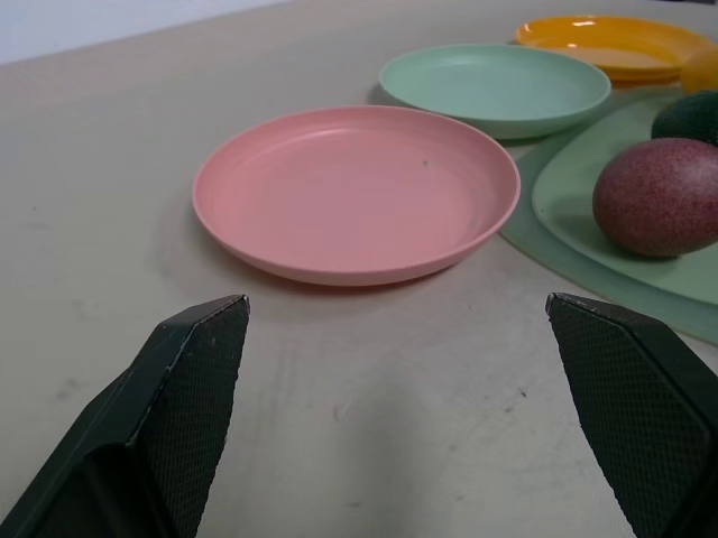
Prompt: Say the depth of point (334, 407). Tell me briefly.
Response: 17.0 cm.

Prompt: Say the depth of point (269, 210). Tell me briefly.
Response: 26.3 cm.

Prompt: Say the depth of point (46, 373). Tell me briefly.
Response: 18.5 cm.

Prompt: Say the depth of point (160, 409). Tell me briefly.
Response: 6.3 cm.

